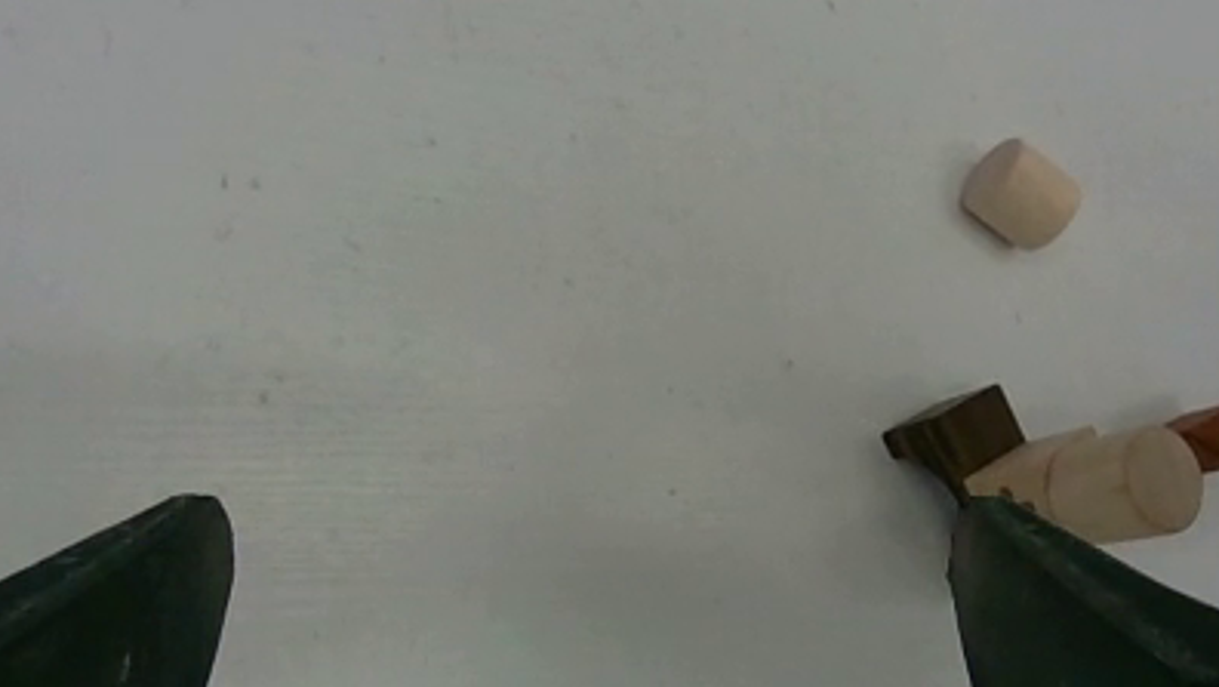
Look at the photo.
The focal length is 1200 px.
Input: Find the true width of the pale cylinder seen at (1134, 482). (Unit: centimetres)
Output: 2.8 cm
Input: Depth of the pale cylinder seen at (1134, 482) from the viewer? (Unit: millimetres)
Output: 311 mm
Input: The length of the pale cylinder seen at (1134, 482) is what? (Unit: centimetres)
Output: 4.1 cm
